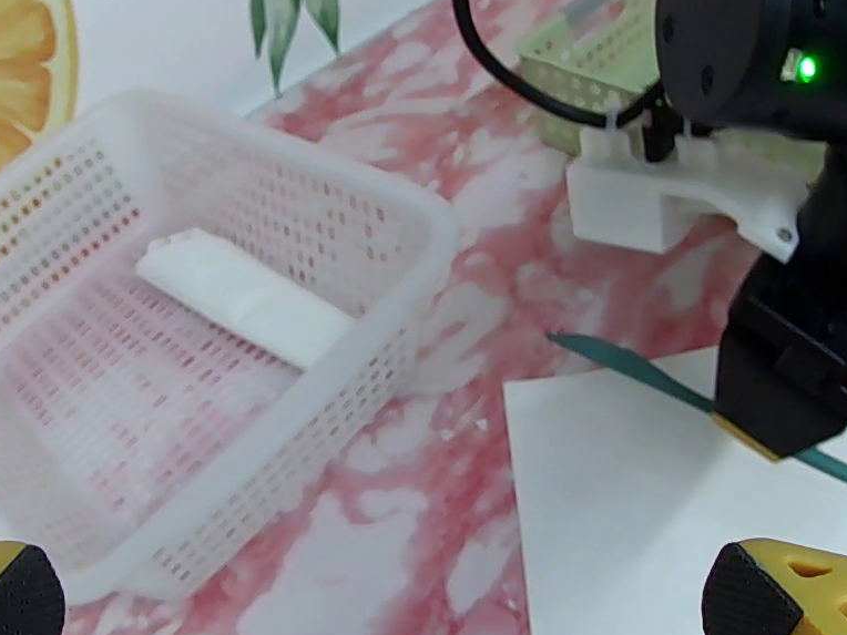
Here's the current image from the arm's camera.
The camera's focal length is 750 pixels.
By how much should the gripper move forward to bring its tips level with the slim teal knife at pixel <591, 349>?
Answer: 26.0 cm
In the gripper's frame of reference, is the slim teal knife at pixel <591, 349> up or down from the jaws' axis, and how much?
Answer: Down by 16.0 cm
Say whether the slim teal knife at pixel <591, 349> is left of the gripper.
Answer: No
